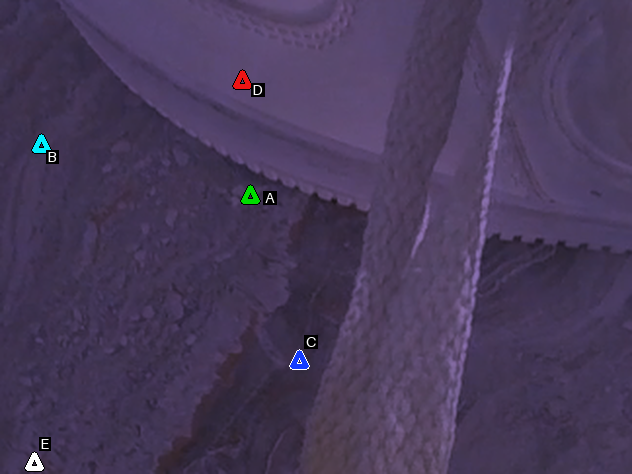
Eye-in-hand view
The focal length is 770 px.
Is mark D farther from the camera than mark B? no
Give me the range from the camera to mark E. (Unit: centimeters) It's 19.5 cm away.
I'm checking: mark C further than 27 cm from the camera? no
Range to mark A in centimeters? Its depth is about 19.2 cm.
